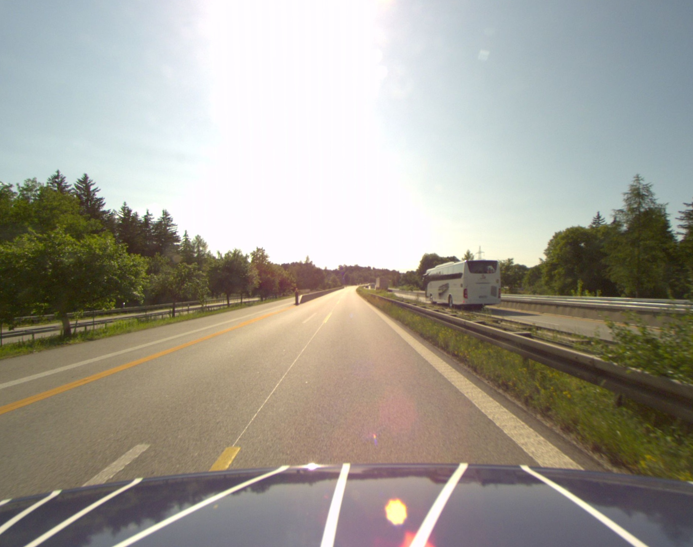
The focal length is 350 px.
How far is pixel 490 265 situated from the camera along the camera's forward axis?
23.3 metres

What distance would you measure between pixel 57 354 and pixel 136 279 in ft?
24.1

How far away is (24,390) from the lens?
597 cm

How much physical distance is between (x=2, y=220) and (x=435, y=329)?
50.1 metres

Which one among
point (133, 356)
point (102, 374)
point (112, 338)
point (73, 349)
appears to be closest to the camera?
point (102, 374)

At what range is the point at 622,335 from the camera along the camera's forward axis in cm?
1238

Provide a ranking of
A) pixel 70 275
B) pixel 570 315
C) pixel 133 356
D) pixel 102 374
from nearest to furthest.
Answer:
pixel 102 374 < pixel 133 356 < pixel 70 275 < pixel 570 315

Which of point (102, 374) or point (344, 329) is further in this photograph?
point (344, 329)

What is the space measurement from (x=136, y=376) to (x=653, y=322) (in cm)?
1716

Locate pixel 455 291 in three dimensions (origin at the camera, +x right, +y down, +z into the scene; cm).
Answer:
(794, 139, 2523)

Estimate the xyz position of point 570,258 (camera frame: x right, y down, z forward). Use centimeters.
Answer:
(4357, -282, 6797)

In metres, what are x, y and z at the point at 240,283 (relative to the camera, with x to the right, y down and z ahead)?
(-10.00, 1.04, 32.61)

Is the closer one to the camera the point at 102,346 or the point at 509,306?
the point at 102,346

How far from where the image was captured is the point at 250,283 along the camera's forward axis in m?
33.2

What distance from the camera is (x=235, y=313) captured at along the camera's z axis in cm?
2243

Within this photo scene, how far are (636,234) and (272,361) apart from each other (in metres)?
28.4

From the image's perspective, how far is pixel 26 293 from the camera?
11889 mm

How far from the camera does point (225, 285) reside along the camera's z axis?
31.6 meters

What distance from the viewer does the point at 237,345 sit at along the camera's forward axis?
10279mm

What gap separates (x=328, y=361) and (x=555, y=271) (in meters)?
76.0

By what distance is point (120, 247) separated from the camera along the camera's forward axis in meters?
14.1

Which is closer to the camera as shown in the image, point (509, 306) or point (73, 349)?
point (73, 349)

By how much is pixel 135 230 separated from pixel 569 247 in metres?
85.6
